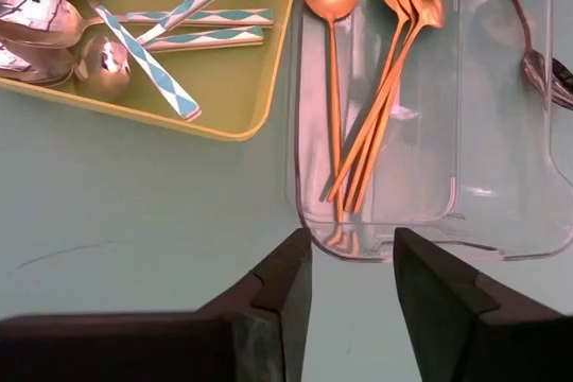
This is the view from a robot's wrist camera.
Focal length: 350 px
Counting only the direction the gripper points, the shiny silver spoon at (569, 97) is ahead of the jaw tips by 23.2 cm.
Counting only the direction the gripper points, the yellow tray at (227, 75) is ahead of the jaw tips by 16.8 cm.
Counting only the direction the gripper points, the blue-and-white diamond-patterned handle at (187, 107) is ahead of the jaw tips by 10.1 cm.
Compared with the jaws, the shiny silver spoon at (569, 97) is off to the right.
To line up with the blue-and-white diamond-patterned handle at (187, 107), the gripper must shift left.
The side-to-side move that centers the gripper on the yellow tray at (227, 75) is 7.6 cm to the left.
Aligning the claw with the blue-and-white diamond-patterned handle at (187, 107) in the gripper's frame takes 8.4 cm to the left and 3.2 cm up.
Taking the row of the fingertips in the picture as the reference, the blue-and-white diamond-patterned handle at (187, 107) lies above it.
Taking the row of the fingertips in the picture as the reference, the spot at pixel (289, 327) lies below it.
